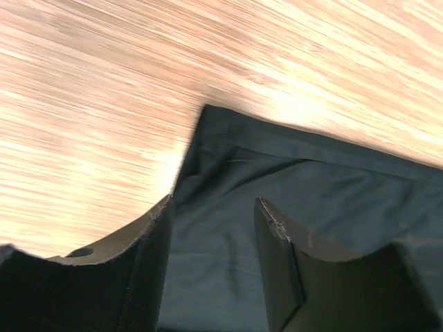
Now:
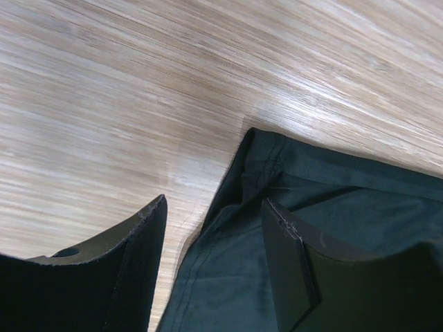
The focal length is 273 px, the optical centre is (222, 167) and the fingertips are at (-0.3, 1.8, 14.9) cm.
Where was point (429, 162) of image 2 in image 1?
[371, 136]
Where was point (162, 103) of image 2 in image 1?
[127, 83]
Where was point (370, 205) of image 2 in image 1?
[320, 177]
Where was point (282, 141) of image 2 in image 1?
[233, 116]
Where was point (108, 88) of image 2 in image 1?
[78, 70]
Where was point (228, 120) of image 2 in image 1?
[184, 98]
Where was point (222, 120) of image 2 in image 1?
[180, 98]
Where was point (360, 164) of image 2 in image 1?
[306, 138]
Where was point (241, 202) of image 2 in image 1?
[200, 174]
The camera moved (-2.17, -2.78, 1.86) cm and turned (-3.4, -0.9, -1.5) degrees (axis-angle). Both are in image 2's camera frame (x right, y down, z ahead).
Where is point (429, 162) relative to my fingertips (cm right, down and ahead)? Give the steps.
Same point in image 1: (371, 136)
Lens distortion: small
With the camera's turn undone = (371, 136) rotated by (3.4, 0.9, 1.5) degrees = (379, 123)
Disparity in x = 379 - 429 = -50 px
Pixels from centre = 379 - 222 = 157 px
Depth = (focal length * move right - pixels from centre * move ahead) / disparity = (273 * (-2.17) - 157 * 1.86) / (-50) = (-592.41 - 292.02) / (-50) = -884.43 / (-50) = 17.7 cm
Right of the camera ~ 13.7 cm
Down from the camera ~ -0.4 cm
Offset = (right, down, depth) - fingertips = (13.7, -0.4, 17.7) - (-0.3, 1.8, 14.9) = (14.0, -2.2, 2.8) cm
Between the fingers? no
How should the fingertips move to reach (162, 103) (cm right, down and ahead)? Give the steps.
Same point in image 1: (127, 83)
Lens distortion: small
With the camera's turn undone = (127, 83) rotated by (3.4, 0.9, 1.5) degrees = (132, 63)
Disparity in y = 63 - 103 = -40 px
Pixels from centre = 63 - 167 = -104 px
Depth = (focal length * move down - pixels from centre * move ahead) / disparity = (273 * (-2.78) - (-104) * 1.86) / (-40) = (-758.94 - (-193.44)) / (-40) = -565.5 / (-40) = 14.1 cm
Right of the camera = (x - centre x) * depth / focal length = (162 - 222) * 14.1 / 273 = -3.1 cm
Down from the camera = (y - centre y) * depth / focal length = (103 - 167) * 14.1 / 273 = -3.3 cm
Offset = (right, down, depth) - fingertips = (-3.1, -3.3, 14.1) - (-0.3, 1.8, 14.9) = (-2.8, -5.1, -0.8) cm
Between the fingers? no
